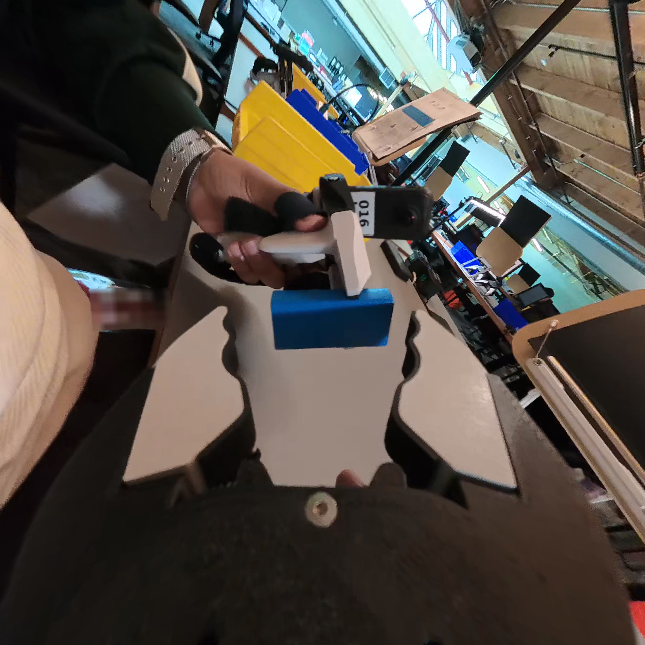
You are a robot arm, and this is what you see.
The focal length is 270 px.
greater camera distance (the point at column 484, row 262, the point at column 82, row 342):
point at column 484, row 262
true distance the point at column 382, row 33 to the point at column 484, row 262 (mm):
5501
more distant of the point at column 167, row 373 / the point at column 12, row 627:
point at column 167, row 373
